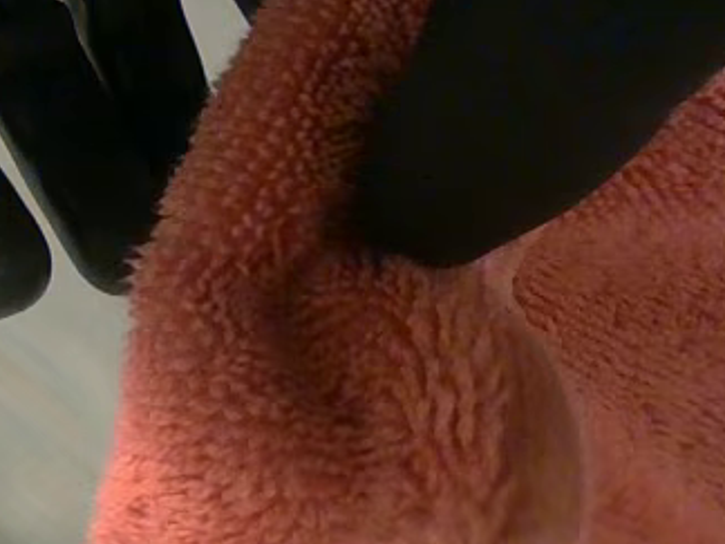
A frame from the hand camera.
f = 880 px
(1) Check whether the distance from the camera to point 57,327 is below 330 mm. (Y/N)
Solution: N
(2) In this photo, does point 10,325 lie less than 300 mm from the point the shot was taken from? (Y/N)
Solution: N
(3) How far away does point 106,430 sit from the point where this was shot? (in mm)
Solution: In camera coordinates, point 106,430 has a depth of 607 mm.
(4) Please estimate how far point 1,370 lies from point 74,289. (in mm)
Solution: The distance of point 1,370 from point 74,289 is about 78 mm.
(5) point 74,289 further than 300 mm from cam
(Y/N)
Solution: Y
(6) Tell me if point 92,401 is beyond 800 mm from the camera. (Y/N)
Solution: N
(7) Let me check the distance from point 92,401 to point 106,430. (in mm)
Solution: The Euclidean distance from point 92,401 to point 106,430 measures 24 mm.
